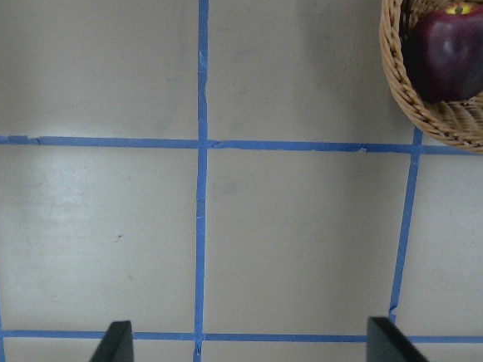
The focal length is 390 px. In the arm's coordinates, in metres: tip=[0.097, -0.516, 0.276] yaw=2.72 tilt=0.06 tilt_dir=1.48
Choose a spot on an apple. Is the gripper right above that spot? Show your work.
Apple: pixel (443, 47)
Going straight down, the gripper lands at: (226, 203)
Offset right in the picture ≈ 0.188 m
Offset up in the picture ≈ 0.149 m
Picture right, in the arm's axes = (cos(yaw), sin(yaw)) = (cos(2.72), sin(2.72)) = (-0.912, 0.409)
Picture up, in the arm's axes = (-sin(yaw), cos(yaw)) = (-0.409, -0.912)
Move = offset right × picture right + offset up × picture up = 0.188 × (-0.912, 0.409) + 0.149 × (-0.409, -0.912) = (-0.232, -0.059) m
Target = tip + move = (0.097, -0.516) + (-0.232, -0.059) = (-0.135, -0.575) m
Distance to move = √((-0.232)² + (-0.059)²) = 0.239 m
Lined up (within 0.02 m)? 0.239 ≥ 0.02, so no
